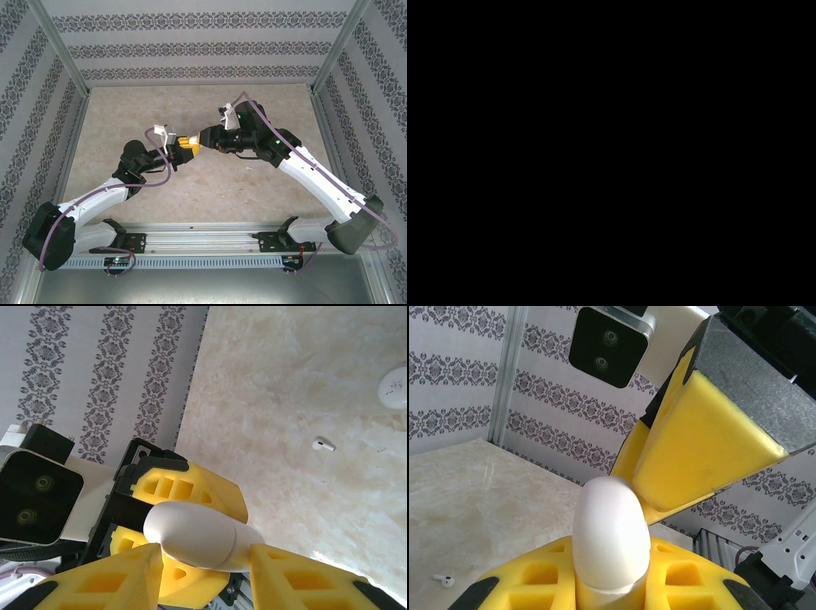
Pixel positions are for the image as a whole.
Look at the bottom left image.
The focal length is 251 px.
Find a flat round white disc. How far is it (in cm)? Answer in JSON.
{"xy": [394, 387], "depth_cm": 28.9}
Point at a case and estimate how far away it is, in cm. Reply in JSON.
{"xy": [197, 535], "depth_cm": 8.8}
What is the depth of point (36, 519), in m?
0.124
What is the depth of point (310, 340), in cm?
40.9
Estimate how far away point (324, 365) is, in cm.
38.4
